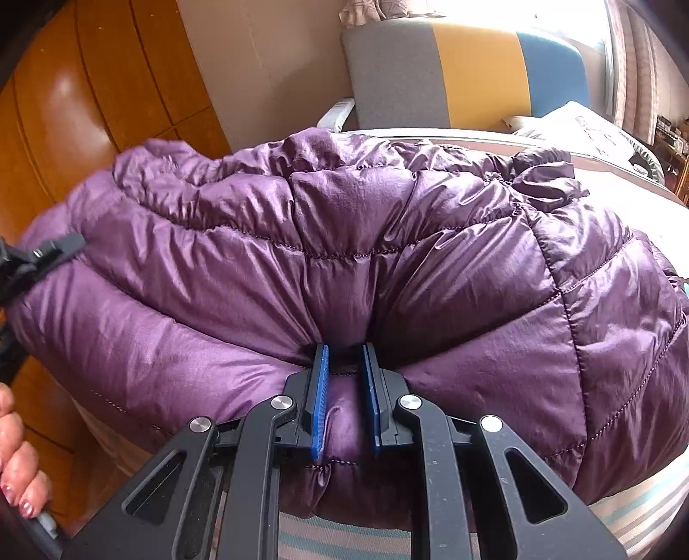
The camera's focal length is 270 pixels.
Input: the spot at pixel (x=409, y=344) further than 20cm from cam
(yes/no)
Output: no
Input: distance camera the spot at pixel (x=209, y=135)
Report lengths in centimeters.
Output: 123
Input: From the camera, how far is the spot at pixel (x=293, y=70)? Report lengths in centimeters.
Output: 100
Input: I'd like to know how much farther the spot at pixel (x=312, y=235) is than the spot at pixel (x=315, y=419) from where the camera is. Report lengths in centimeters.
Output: 4
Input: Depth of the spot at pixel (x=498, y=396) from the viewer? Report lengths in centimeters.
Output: 8
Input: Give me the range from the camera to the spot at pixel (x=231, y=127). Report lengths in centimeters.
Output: 130
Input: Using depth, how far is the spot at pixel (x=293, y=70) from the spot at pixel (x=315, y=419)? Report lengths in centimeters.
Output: 150
